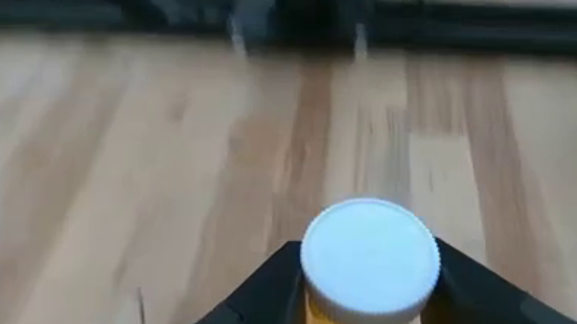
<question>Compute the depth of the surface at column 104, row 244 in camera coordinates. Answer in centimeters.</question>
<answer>29.6 cm</answer>
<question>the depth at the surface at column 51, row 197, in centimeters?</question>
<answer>32.2 cm</answer>
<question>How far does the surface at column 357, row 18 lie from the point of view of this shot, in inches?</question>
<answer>17.1 in</answer>
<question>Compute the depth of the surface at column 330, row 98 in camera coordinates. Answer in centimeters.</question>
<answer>40.0 cm</answer>
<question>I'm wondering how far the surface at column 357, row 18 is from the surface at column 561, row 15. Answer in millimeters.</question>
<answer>207 mm</answer>
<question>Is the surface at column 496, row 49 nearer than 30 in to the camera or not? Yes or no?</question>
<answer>yes</answer>
